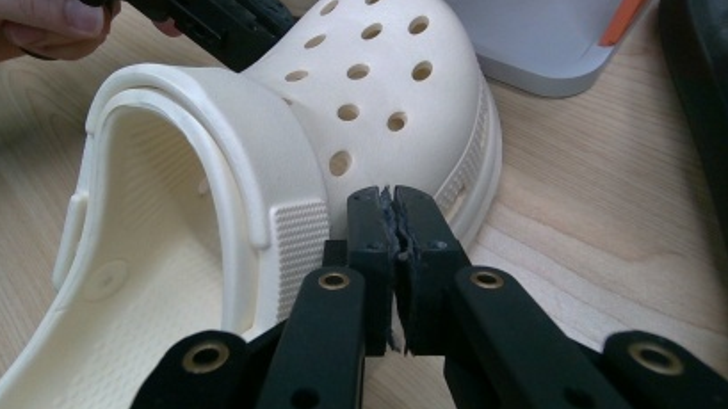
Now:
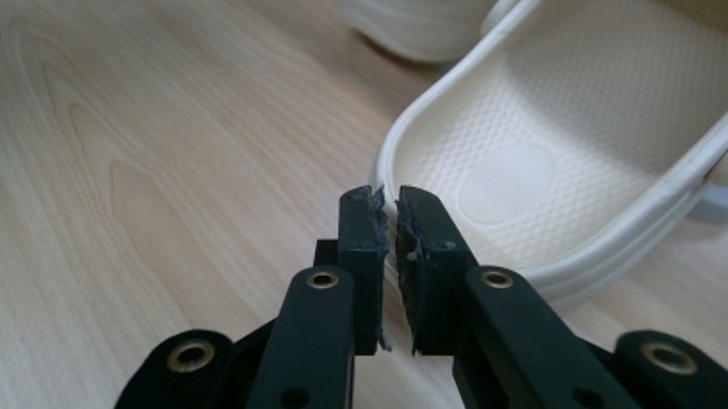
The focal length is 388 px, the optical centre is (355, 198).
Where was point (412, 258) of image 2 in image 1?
on the gripper
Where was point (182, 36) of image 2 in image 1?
[132, 45]
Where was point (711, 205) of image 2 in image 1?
[551, 82]
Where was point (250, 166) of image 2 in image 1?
hidden
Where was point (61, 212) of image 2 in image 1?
[52, 197]
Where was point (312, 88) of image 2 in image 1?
hidden
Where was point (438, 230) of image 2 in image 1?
on the gripper
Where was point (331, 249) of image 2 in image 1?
on the gripper
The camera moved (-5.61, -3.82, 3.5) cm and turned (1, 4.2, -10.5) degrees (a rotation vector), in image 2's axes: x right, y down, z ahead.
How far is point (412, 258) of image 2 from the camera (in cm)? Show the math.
Match in image 1: it moves with the camera, so can't triangulate
Estimated depth ≈ 8.5 cm
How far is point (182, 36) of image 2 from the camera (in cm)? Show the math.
Match in image 1: (132, 45)
Lens distortion: small
Corrected for the turn = (132, 45) rotated by (-1, -4.2, 10.5) degrees = (127, 4)
Parallax in x = 127 − 182 = -55 px
Pixels from centre = 127 − 355 = -228 px
Depth = (focal length × move right − pixels from centre × move ahead) / parallax = (388 × (-5.61) − (-228) × 3.5) / (-55) = (-2176.68 − (-798)) / (-55) = -1378.68 / (-55) = 25.1 cm
